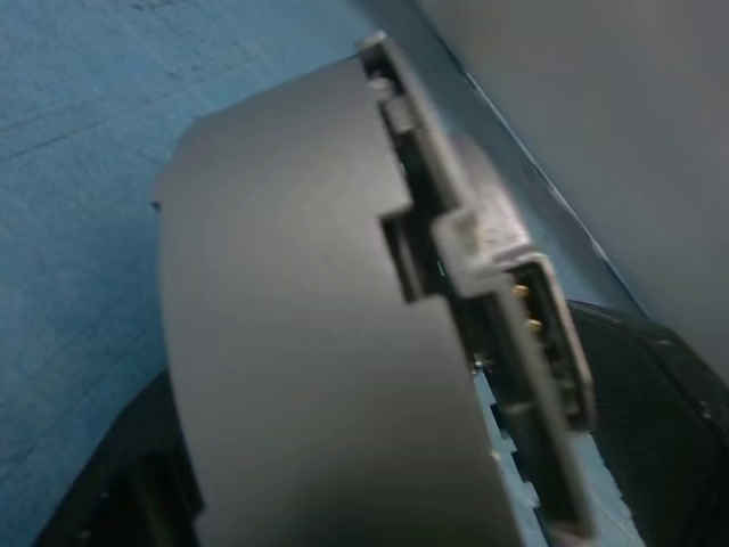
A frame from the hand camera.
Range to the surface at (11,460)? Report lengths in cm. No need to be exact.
7 cm
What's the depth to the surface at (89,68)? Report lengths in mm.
124 mm
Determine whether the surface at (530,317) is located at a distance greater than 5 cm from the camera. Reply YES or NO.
YES
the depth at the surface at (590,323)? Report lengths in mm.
79 mm
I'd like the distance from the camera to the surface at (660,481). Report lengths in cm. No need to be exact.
7 cm
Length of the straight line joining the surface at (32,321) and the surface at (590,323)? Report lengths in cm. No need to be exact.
10 cm
